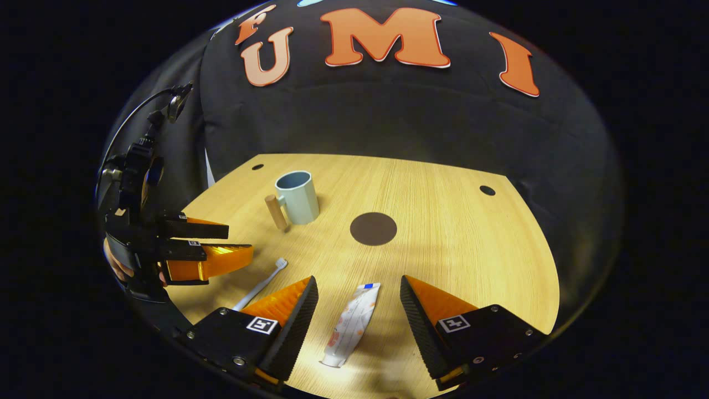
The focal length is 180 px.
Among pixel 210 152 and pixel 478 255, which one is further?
pixel 210 152

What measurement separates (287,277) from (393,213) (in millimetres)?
253

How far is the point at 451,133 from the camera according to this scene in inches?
17.20

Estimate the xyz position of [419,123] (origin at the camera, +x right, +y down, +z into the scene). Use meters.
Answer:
(0.183, -0.273, 0.453)

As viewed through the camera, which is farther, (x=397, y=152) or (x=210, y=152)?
(x=210, y=152)

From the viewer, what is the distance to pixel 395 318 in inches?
7.63

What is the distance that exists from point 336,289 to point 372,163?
449mm

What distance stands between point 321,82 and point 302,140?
0.274 metres

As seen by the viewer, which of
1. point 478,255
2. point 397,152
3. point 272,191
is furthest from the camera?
point 397,152

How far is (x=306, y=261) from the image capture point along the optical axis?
28.3cm

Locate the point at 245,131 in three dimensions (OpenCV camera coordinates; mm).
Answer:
(-508, -380, 626)

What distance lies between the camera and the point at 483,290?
203 mm

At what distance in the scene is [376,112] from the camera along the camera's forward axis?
0.467 m

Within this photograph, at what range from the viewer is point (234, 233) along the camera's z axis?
0.336m

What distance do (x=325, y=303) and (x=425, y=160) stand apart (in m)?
0.547

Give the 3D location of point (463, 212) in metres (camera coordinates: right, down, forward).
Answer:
(0.244, 0.019, 0.356)

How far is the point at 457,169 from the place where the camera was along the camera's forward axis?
515 millimetres

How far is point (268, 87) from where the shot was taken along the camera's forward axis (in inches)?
17.97

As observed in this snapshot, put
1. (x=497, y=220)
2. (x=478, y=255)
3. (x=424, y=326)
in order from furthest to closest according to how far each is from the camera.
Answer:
(x=497, y=220) > (x=478, y=255) > (x=424, y=326)

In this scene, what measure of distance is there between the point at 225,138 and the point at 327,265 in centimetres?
82.5

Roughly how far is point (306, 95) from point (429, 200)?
534mm

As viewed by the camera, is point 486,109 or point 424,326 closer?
point 424,326

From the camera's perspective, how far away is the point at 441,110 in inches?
15.42
